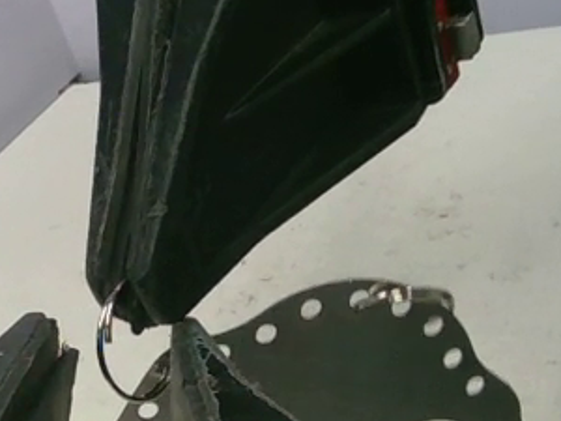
Estimate the true distance between the point at (36, 191) and the point at (171, 279).
I get 625 mm.
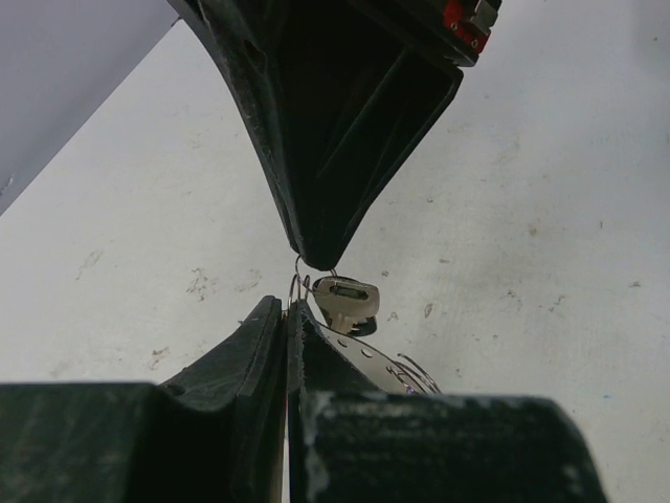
Estimate the true distance between the point at (550, 144) and the point at (124, 172).
I get 452 mm.
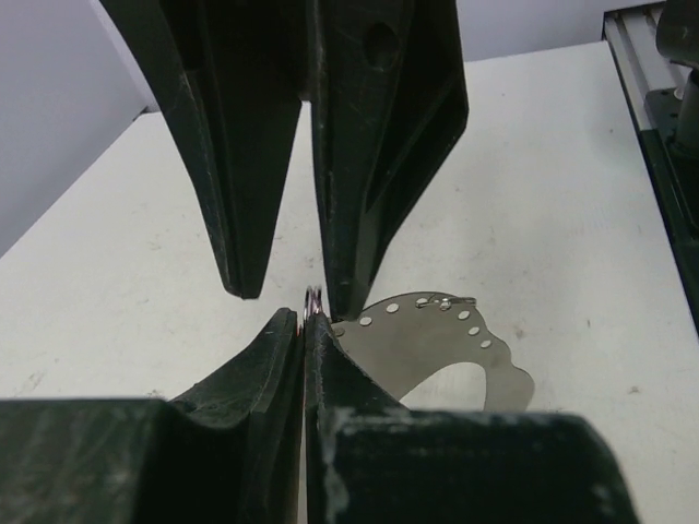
Estimate the true distance between the point at (581, 300) and the point at (96, 326).
I get 407 mm.
